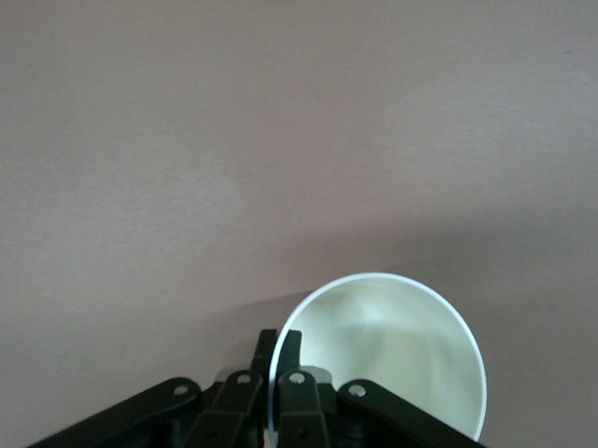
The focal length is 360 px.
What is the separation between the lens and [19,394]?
20.0cm

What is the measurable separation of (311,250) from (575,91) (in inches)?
6.99

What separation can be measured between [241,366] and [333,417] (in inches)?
4.10

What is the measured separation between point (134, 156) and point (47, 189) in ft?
0.171

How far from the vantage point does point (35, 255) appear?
0.659ft

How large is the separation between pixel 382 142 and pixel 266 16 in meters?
0.097

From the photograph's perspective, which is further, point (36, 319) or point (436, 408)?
point (36, 319)

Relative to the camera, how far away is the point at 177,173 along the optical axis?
0.203 metres

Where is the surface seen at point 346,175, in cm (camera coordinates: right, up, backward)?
(2.5, 3.0, -20.4)

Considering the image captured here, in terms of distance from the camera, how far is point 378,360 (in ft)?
0.647

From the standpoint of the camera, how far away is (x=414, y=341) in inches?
7.09

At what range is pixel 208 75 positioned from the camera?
0.668ft

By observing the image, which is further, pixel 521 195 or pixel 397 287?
pixel 521 195

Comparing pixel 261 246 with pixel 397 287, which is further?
pixel 261 246

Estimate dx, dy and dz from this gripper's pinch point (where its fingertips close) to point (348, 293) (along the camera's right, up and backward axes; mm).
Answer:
(36, 26, -35)

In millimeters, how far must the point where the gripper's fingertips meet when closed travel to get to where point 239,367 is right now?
44

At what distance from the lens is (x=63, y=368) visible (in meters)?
0.201

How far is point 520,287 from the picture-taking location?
20.6 cm

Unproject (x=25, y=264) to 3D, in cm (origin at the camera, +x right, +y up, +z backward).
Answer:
(-15.5, -2.0, -20.1)

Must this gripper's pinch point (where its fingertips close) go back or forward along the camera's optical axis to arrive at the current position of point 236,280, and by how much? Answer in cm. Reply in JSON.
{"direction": "forward", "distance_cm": 3.9}

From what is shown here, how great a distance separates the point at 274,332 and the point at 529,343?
15.0cm

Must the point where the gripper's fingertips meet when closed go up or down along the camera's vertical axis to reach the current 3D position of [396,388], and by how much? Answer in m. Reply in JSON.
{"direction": "down", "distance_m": 0.020}

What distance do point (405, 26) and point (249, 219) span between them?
0.467 ft

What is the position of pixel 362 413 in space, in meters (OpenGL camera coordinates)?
(0.017, -0.053, -0.102)

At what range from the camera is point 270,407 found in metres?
0.127
